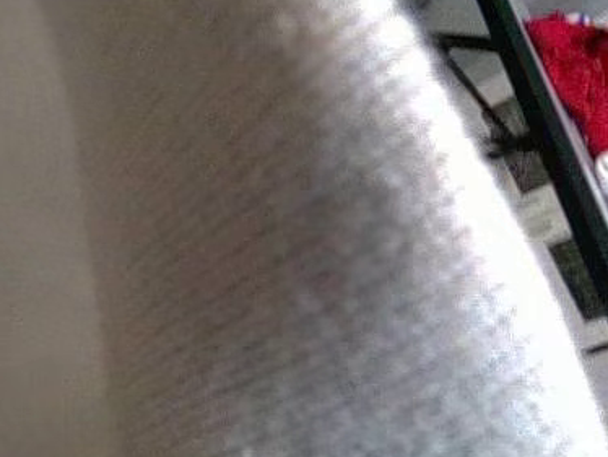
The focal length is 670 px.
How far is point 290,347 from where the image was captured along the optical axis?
3.37 inches

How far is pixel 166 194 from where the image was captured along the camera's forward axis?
0.094 metres

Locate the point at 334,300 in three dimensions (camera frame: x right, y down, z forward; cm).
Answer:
(0.4, 0.9, 8.2)

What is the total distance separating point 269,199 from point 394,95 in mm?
20

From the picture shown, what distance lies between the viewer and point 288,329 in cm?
8.5

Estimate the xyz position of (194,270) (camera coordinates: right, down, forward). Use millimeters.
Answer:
(-15, 6, 92)

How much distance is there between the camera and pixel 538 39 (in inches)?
33.18

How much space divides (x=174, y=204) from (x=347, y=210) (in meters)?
0.026

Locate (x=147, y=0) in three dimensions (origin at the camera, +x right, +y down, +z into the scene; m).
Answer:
(-0.024, -0.034, 0.102)

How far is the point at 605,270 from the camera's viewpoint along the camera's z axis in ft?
2.240

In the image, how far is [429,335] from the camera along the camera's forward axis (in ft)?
0.258

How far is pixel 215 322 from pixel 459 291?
0.033 m

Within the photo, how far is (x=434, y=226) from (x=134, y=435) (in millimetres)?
59

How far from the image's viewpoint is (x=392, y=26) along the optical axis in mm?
87

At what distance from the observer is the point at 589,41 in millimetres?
886

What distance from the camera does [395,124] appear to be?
0.083 metres
